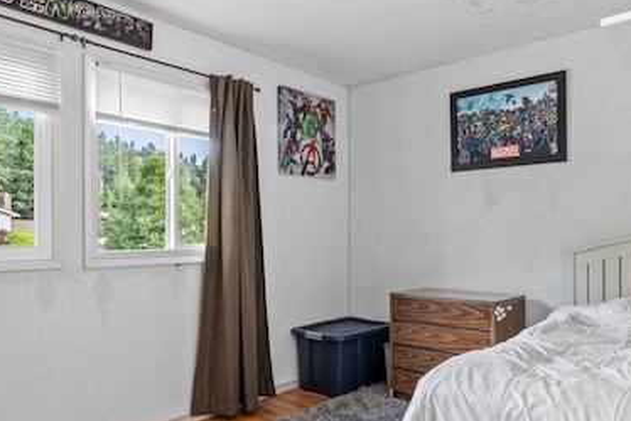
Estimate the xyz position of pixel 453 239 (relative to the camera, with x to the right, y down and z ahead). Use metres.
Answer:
(0.99, 0.22, 3.92)

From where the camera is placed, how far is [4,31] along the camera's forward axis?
97.2 inches

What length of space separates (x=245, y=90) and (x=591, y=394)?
269cm

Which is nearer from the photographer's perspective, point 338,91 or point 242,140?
point 242,140

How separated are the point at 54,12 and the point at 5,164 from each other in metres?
0.77

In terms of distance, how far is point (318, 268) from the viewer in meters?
4.13

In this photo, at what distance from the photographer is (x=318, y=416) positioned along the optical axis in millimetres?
3107

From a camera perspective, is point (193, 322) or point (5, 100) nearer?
point (5, 100)

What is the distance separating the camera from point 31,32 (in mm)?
2569

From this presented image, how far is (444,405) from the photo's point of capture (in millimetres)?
1622

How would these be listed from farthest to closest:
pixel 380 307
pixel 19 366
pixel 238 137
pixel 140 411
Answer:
1. pixel 380 307
2. pixel 238 137
3. pixel 140 411
4. pixel 19 366

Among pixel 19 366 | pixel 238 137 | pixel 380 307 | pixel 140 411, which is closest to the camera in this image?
pixel 19 366

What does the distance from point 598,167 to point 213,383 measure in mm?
2677

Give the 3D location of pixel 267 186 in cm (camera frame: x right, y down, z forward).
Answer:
(-34, -16, 375)

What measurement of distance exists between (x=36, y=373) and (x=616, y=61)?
359 cm

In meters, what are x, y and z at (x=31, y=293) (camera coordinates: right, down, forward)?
(-1.35, 0.40, 2.49)

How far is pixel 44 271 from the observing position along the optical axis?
100 inches

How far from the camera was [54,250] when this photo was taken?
260 cm

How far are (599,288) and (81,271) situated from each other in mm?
2932

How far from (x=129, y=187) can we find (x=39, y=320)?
0.87m

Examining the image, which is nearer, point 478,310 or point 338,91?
point 478,310

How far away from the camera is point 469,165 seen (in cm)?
383

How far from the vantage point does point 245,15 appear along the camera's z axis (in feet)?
10.2
